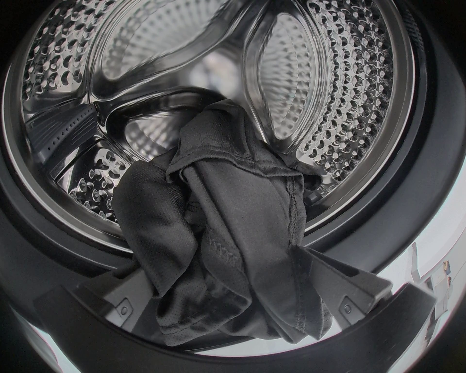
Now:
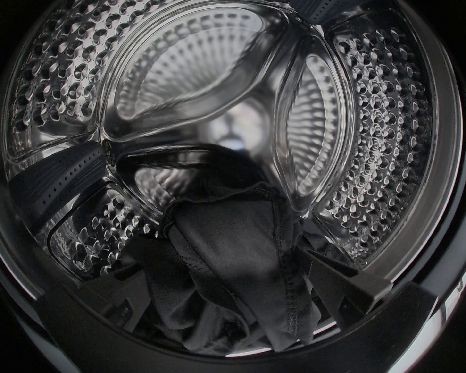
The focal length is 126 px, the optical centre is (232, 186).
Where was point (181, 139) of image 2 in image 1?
[163, 89]
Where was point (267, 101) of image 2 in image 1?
[239, 51]
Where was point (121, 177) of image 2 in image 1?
[111, 134]
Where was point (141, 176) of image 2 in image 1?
[129, 129]
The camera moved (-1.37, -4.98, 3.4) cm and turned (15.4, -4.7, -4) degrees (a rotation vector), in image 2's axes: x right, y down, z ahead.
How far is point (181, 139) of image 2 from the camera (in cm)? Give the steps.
In image 1: (163, 89)
Lens distortion: too large to triangulate
Estimated depth ≈ 16.2 cm
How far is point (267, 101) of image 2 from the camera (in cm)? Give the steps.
In image 1: (239, 51)
Lens distortion: too large to triangulate
Estimated depth ≈ 14.1 cm
